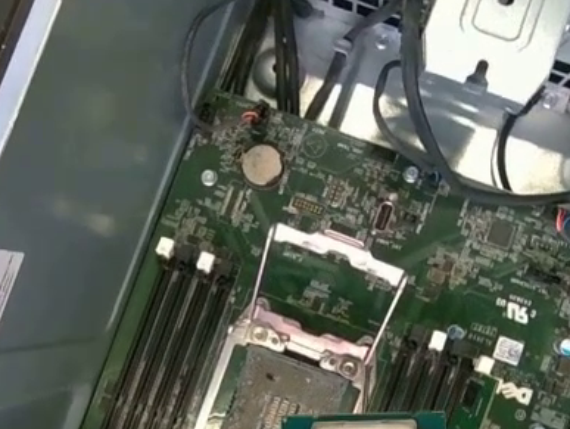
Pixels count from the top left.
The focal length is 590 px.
1. Distance, pixel <255, 364> to the green motherboard at <514, 276>? Answer in cm. Write absent for anything that's not in the picture.
13.4
